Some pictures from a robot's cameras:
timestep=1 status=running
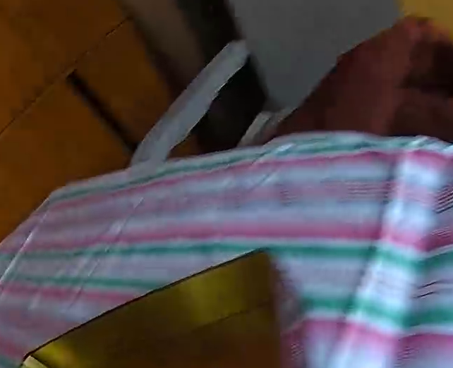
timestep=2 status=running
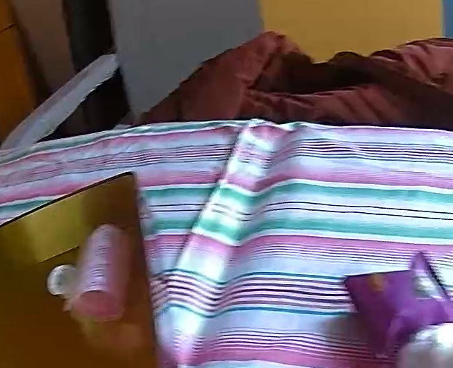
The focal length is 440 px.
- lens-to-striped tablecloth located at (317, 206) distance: 34.1 cm.
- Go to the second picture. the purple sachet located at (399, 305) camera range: 21.5 cm.
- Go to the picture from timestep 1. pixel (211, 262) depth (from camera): 39.1 cm.
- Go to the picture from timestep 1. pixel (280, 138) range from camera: 54.8 cm.
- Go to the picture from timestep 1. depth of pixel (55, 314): 49.7 cm.
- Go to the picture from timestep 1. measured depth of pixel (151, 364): 33.3 cm.
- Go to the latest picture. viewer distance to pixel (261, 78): 61.2 cm.
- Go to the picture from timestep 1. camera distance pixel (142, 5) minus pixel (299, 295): 107.0 cm.
